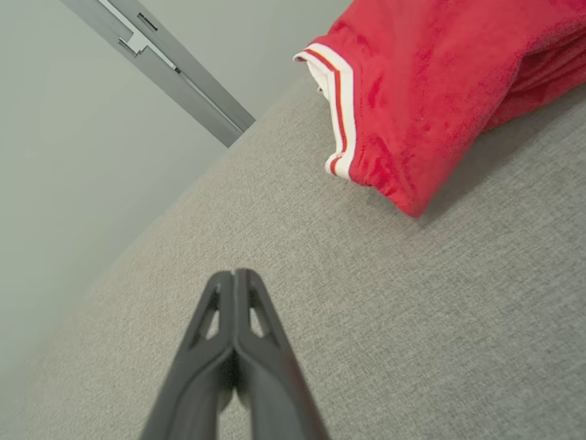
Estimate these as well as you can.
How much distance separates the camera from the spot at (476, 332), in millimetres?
About 171 millimetres
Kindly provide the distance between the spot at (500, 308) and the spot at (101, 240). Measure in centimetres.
About 65.9 centimetres
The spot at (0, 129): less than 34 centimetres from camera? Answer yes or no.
No
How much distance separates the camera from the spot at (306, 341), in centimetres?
About 21.2 centimetres
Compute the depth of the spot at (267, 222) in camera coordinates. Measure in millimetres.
About 290 millimetres
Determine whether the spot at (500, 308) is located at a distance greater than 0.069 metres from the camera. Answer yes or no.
Yes
